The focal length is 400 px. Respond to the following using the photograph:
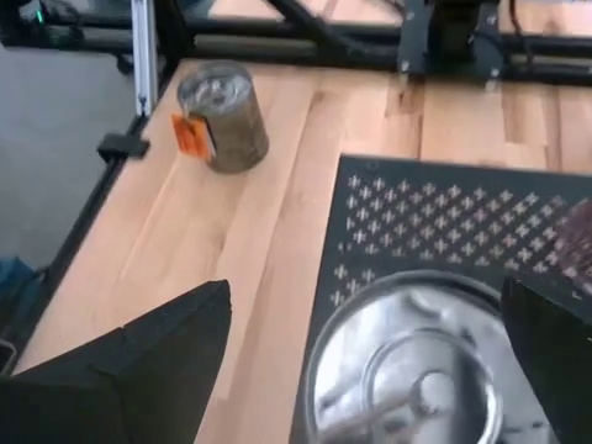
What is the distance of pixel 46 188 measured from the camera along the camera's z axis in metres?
1.647

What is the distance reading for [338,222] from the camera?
0.246 m

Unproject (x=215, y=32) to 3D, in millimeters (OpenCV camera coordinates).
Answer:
(-113, -269, 581)

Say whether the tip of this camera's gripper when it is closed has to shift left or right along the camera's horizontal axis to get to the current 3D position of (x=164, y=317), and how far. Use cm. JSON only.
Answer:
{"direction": "left", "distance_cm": 4.5}

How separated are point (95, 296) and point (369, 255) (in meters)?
0.292

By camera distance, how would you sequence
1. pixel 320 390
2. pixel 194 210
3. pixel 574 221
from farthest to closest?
pixel 194 210
pixel 574 221
pixel 320 390

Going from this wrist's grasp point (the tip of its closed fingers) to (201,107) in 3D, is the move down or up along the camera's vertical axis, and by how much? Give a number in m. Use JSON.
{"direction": "up", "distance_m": 0.127}

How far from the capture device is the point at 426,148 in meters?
0.441

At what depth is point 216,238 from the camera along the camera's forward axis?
1.364 ft

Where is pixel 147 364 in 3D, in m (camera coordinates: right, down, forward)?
(-0.024, 0.023, 0.066)

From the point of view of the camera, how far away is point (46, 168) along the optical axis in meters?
1.704

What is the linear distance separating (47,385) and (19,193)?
1.924 metres

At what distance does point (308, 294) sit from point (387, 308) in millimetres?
245

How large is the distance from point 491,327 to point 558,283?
0.121 m

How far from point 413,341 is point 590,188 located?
0.197 m

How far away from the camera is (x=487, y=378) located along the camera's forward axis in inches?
4.52

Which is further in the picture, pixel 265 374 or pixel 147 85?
pixel 147 85

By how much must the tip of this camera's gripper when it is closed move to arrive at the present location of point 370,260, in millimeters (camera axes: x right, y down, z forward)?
(23, 3, 123)

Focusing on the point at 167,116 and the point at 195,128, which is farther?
the point at 167,116

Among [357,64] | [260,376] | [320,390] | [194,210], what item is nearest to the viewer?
[320,390]

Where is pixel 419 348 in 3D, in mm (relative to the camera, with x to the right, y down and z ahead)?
(39, 39, 121)

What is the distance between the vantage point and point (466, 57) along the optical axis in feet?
1.547

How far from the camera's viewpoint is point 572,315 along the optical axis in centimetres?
7.5

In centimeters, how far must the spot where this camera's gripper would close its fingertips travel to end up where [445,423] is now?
4.5

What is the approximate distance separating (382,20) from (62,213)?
1.432 metres

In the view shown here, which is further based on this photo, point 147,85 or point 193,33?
point 193,33

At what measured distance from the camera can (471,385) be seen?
0.375ft
